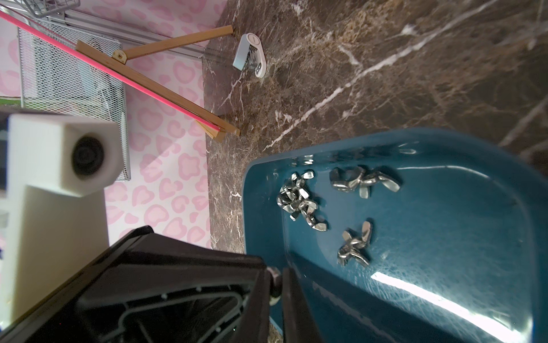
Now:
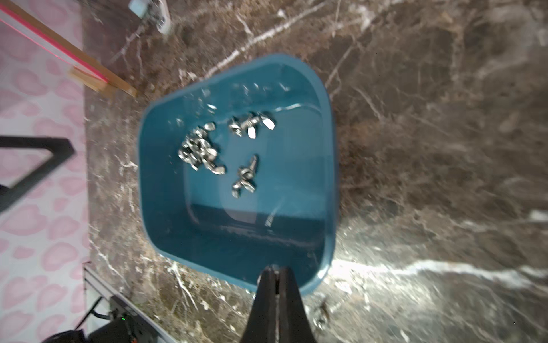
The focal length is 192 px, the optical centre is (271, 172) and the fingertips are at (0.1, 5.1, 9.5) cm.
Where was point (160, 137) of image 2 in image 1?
[259, 187]
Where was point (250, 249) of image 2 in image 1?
[358, 336]
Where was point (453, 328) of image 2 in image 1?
out of view
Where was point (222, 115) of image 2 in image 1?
[322, 165]
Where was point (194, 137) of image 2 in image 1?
[291, 184]
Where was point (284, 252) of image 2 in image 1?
out of view
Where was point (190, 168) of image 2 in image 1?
[288, 217]
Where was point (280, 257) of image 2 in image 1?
out of view
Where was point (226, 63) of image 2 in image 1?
[326, 102]
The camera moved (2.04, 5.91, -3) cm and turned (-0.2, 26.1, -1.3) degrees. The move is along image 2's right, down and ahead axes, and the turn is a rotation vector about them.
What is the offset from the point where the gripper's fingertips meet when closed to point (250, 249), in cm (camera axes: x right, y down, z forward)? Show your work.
In image 1: (358, 336)
Lens distortion: small
Without the rotation = (358, 336) rotated by (0.2, -26.1, 1.3) degrees = (262, 322)
Parallax in y = 322 - 249 = 73 px
Pixels from centre = 322 - 172 = 150 px
Depth = (focal length × move down - pixels from centre × move ahead) / parallax = (192 × 5.91 - 150 × (-3)) / 73 = (1134.72 - (-450)) / 73 = 1584.72 / 73 = 21.7 cm
Right of the camera ≈ -2.3 cm
Down from the camera ≈ 8.1 cm
From the fingertips = (right, down, depth) - fingertips = (-2.3, 8.1, 21.7) - (0.1, 5.1, 9.5) = (-2.4, 3.0, 12.2) cm
Between the fingers? no
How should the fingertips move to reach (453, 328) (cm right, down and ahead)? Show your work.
In image 1: out of view, so can't triangulate
Depth by eye ≈ 14.0 cm
Right of the camera ≈ 13.3 cm
Down from the camera ≈ 10.7 cm
From the fingertips = (right, down, depth) - fingertips = (13.3, 10.7, 14.0) - (0.1, 5.1, 9.5) = (13.2, 5.6, 4.5) cm
Between the fingers? no
